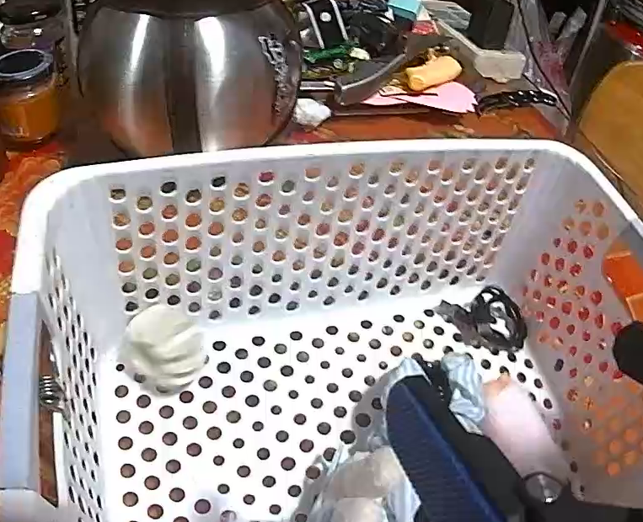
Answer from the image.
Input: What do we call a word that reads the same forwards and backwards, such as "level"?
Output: A word that reads the same both ways is called a palindrome.
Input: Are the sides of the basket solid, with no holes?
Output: No, the sides of the basket are full of holes.
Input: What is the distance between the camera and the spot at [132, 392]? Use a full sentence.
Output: The z-distance from the camera to the spot at [132, 392] is 0.255m.
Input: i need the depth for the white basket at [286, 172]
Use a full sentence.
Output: The distance from the camera to the white basket at [286, 172] is 0.238m.
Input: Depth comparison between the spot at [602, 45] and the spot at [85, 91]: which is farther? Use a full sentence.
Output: Of the spot at [602, 45] and the spot at [85, 91], the one with the larger depth is the spot at [602, 45].
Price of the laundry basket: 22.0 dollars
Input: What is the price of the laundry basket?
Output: The laundry basket costs 22.0 dollars.
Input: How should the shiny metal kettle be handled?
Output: Keep it upright; it may be hot.
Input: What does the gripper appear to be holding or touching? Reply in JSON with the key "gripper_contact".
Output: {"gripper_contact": "a soft-looking item with pale blue fabric and pinkish parts"}
